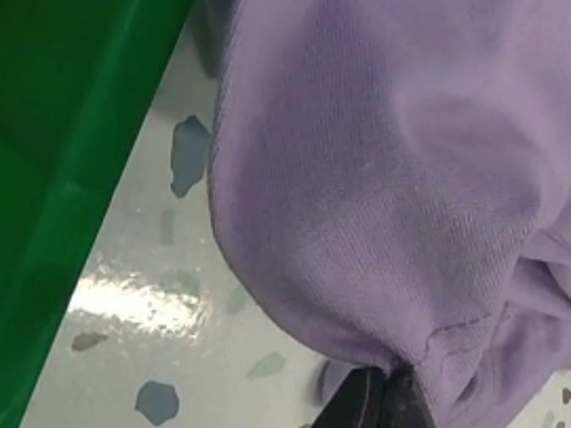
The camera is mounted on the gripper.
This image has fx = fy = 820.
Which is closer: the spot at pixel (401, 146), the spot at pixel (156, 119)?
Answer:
the spot at pixel (401, 146)
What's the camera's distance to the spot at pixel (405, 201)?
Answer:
15.1 centimetres
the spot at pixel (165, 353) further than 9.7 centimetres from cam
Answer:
yes
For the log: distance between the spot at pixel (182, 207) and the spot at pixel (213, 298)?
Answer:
3.0 centimetres
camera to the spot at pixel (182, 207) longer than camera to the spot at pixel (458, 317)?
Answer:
yes
